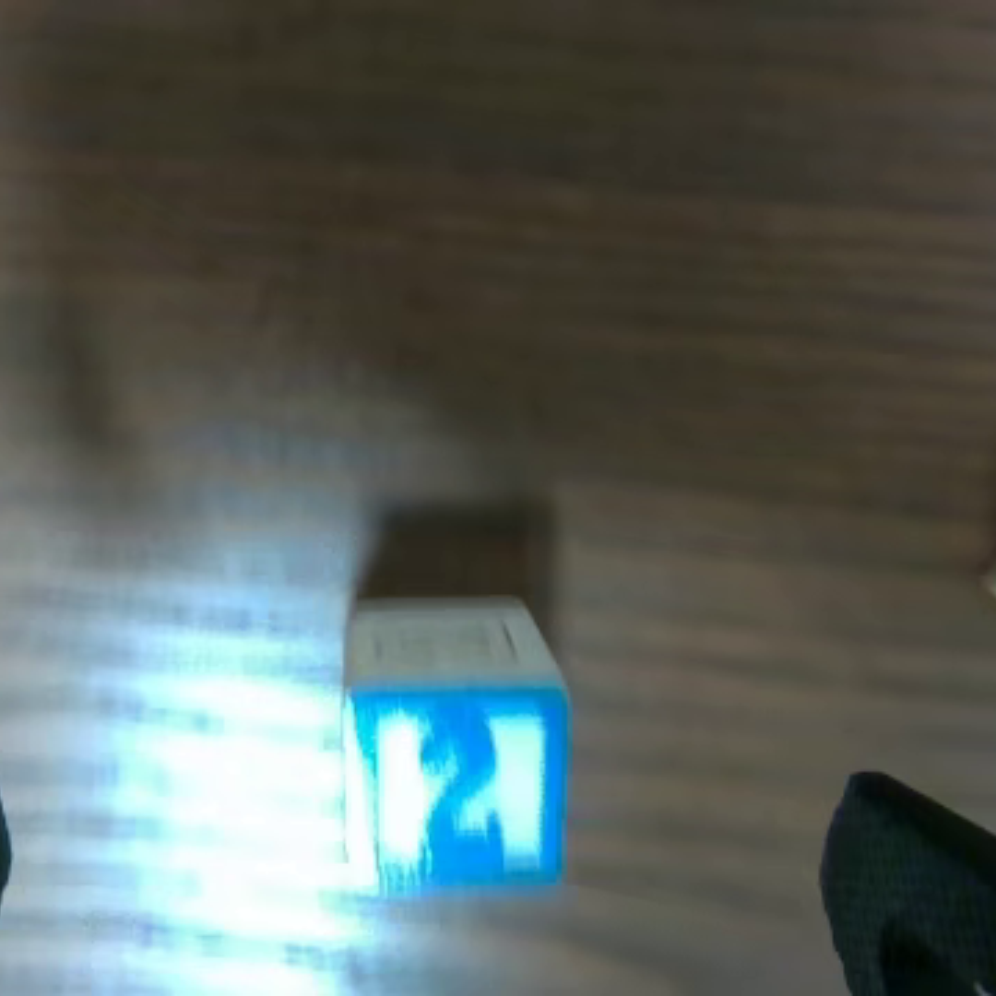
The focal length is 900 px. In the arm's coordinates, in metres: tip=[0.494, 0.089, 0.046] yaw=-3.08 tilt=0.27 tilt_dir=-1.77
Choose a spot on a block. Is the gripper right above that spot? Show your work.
Block: at (452, 676)
Spot straight below the gripper: (388, 728)
Offset right in the image: about 0.008 m
Offset up in the image: about 0.005 m
Image right, in the arm's axes = (cos(yaw), sin(yaw)) = (cos(-3.08), sin(-3.08)) = (-0.998, -0.062)
Image up, in the arm's axes = (-sin(yaw), cos(yaw)) = (0.062, -0.998)
Move = offset right * image right + offset up * image up = 0.008 * (-0.998, -0.062) + 0.005 * (0.062, -0.998) = (-0.008, -0.005) m
New position = tip + move = (0.494, 0.089) + (-0.008, -0.005) = (0.486, 0.084) m
Length of the move = sqrt((-0.008)^2 + (-0.005)^2) = 0.009 m
Lined up (within 0.02 m)? 0.009 < 0.02, so yes
